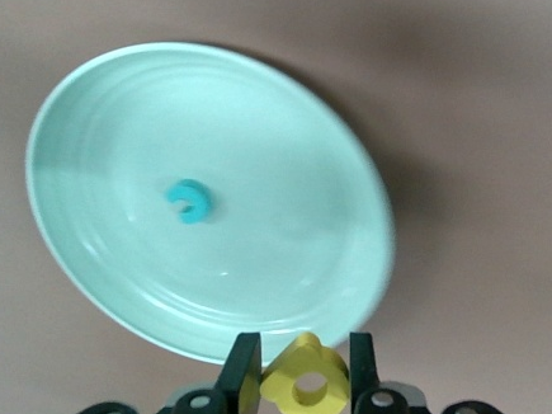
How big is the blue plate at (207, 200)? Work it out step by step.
Real size ≈ 19.3 cm
Opposite edges: (37, 117), (383, 290)
Size in the image = √((383 − 37)² + (290 − 117)²) = 387 px
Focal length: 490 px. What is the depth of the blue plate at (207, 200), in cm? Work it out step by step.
Distance = focal length × real size / size in the image = 490 × 19.3 / 387 = 24.4 cm
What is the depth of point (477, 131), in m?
0.233
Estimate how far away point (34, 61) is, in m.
0.255
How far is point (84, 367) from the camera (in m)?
0.365
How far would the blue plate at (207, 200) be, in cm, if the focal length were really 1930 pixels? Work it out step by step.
Distance = focal length × real size / size in the image = 1930 × 19.3 / 387 = 96.3 cm
